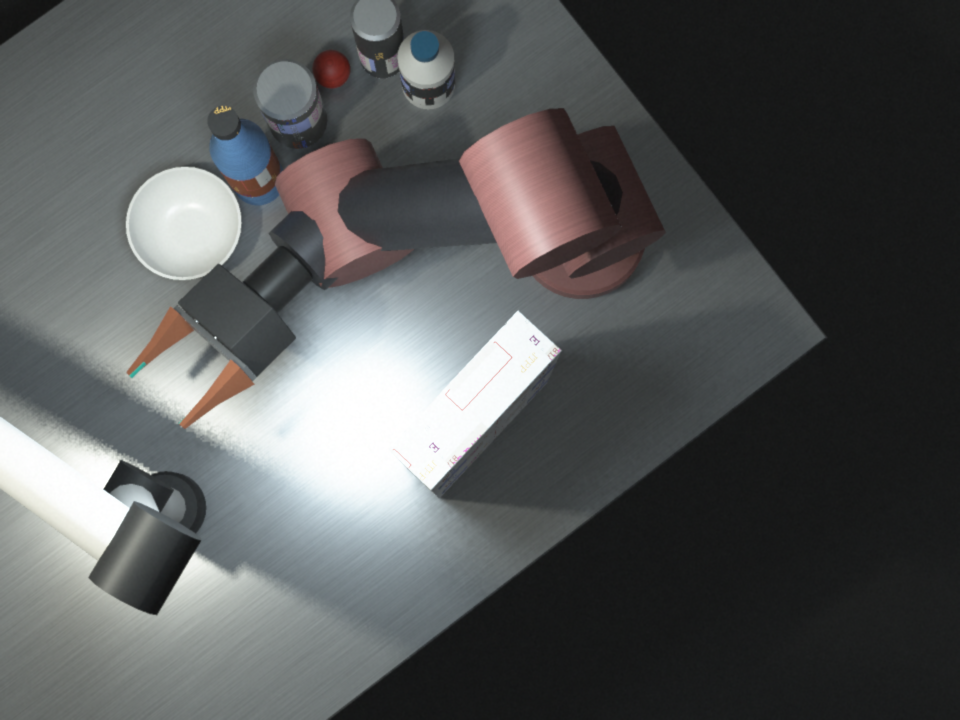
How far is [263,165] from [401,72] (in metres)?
0.185

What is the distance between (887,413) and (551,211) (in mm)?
1180

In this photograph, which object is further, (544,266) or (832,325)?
(832,325)

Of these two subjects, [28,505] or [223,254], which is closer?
[28,505]

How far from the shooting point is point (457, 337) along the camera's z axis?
5.298 ft

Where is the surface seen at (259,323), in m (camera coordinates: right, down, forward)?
(-0.215, -0.036, 1.416)

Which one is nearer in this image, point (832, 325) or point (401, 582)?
point (401, 582)

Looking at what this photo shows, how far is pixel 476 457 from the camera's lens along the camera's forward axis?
5.166 ft

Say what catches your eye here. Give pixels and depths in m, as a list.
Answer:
- can (290, 103): 1.521 m
- bowl (183, 223): 1.626 m

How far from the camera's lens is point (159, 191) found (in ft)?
5.279

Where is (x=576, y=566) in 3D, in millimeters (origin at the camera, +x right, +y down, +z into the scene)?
(148, 317, 2234)

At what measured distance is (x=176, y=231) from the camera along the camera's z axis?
5.330 ft

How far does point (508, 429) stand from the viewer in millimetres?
1603

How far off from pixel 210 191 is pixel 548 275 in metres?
0.387

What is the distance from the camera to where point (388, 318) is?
161.7 cm

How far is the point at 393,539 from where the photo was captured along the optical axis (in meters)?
1.588

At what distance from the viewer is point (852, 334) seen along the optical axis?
2.279m

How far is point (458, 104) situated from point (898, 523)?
1.048m
